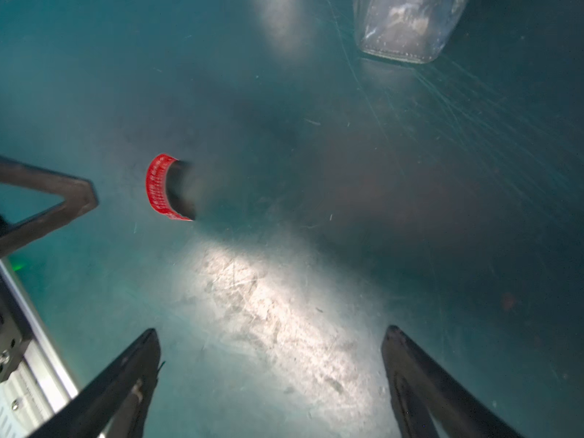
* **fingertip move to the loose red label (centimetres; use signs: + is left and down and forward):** +9, +0, +13
